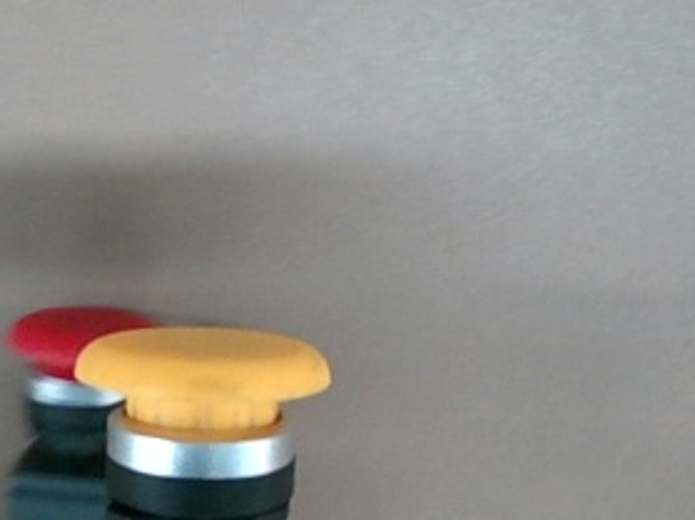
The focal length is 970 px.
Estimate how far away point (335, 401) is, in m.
0.267
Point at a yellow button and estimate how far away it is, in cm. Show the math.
Pixel: (215, 381)
Edge pixels: (77, 379), (326, 388)
Apparent span = sqrt((326 - 77)^2 + (388 - 379)^2) = 249 px
Physical span ≈ 3.7 cm
Depth = focal length * physical span / apparent span = 970 * 3.7 / 249 = 14.4 cm
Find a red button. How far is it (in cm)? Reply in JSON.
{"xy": [51, 337], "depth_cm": 24.1}
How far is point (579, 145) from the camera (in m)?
0.250
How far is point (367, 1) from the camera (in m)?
0.245
